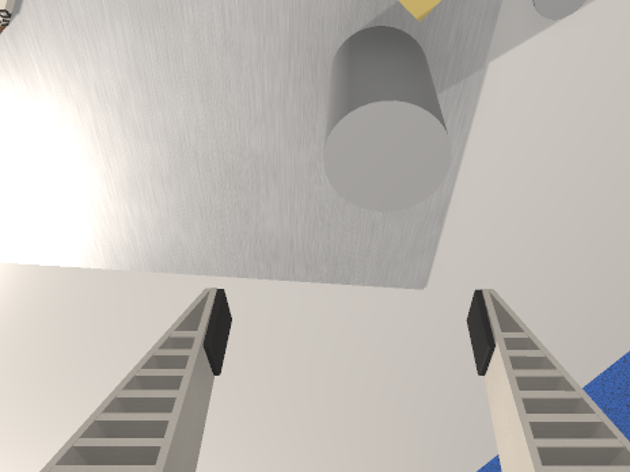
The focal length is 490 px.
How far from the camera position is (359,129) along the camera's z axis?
0.586 ft

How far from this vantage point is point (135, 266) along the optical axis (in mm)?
342

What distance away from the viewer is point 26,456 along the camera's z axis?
54.2 centimetres

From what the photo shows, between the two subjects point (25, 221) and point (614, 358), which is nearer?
point (25, 221)

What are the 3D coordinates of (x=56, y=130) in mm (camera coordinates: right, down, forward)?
(-137, -56, 277)

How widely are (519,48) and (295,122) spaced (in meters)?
0.116

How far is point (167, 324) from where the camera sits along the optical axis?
38.3cm

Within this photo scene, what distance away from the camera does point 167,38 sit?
0.241m

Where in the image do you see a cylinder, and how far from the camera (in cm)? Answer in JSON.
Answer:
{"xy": [384, 122], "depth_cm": 17.6}

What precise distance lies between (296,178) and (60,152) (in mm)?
130

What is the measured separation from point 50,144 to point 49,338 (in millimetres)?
188

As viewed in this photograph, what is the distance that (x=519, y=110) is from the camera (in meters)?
0.252

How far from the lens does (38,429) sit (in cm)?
50.1

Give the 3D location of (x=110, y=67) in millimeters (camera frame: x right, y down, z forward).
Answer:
(-99, -82, 252)

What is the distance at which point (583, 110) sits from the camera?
249 mm

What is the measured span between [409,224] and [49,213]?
22.1cm
